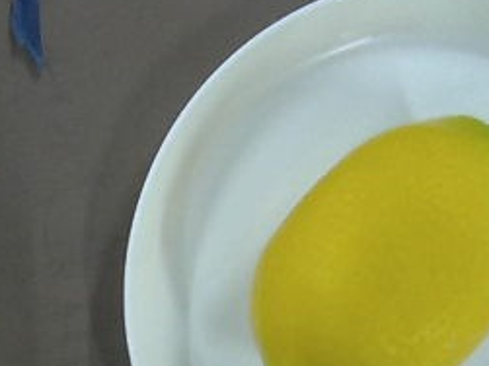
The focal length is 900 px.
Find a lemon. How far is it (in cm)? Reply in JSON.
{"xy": [392, 269], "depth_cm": 23.5}
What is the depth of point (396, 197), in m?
0.239
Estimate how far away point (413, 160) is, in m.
0.242
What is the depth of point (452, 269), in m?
0.236
